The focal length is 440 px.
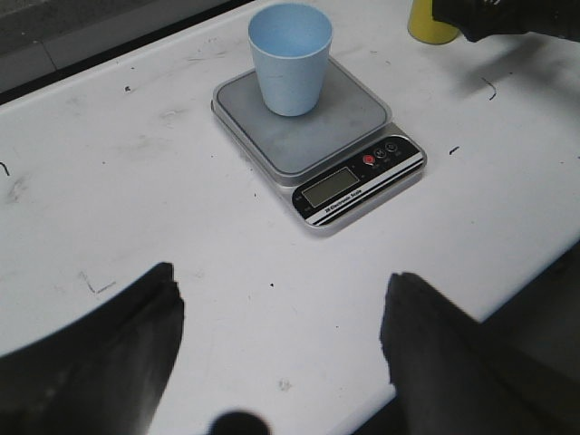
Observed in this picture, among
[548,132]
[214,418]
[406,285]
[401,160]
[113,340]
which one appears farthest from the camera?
[548,132]

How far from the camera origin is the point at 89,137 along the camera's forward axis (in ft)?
1.587

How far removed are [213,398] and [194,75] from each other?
0.363 metres

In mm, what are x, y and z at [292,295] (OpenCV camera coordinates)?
(1, 85, 382)

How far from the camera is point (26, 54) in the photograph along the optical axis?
1.617ft

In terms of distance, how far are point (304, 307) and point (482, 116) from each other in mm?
299

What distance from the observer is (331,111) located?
452mm

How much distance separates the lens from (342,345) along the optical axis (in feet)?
1.174

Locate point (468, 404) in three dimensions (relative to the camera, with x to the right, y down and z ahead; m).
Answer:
(0.031, 0.037, 0.079)

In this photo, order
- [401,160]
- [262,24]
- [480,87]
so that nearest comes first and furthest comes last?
1. [262,24]
2. [401,160]
3. [480,87]

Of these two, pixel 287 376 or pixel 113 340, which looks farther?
pixel 287 376

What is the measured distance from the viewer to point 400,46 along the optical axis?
564mm

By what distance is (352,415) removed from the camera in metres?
0.330

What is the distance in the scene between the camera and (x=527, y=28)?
0.456m

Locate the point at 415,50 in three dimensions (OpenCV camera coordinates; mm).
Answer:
(156, -184, 561)

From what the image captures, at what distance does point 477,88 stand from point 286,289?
13.09 inches

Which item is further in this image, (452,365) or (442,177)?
(442,177)

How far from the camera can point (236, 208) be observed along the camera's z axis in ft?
1.413

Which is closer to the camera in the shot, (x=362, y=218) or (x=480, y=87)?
(x=362, y=218)

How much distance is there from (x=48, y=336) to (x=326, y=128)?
1.253ft

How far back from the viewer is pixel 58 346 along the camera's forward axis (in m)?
0.074

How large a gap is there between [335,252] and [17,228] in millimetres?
299

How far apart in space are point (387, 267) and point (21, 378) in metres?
0.355
